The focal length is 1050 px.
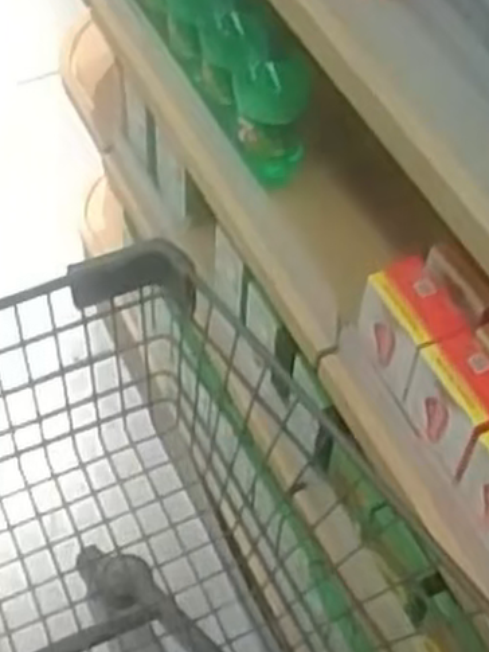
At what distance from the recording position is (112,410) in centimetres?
94.5

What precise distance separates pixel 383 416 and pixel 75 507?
0.318m

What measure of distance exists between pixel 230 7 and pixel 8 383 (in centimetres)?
35.4

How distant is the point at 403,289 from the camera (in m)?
0.714

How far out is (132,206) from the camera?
1288 millimetres

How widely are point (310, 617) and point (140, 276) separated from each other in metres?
0.314

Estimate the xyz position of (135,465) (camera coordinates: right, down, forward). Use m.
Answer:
(-0.099, 0.126, 0.963)

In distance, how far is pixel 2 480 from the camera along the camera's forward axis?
3.028ft

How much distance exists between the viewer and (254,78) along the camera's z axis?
0.821m

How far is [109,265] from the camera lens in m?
0.793

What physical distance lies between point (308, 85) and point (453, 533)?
0.353 metres

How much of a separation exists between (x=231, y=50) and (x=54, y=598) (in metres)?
0.488

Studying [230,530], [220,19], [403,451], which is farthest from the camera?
[230,530]

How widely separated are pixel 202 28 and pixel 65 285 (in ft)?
0.904

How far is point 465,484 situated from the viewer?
0.694 m

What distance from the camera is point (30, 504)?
3.067 ft

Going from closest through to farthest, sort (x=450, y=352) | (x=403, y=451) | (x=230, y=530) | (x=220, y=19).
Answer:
(x=450, y=352), (x=403, y=451), (x=220, y=19), (x=230, y=530)

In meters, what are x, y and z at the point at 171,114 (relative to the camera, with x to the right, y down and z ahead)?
(-0.072, -0.206, 1.015)

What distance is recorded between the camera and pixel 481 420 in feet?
2.153

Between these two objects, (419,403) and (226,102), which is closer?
(419,403)

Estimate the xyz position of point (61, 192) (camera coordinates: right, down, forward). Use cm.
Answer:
(-30.5, -22.1, 173.4)

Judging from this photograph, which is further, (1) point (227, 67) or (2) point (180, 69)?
(2) point (180, 69)
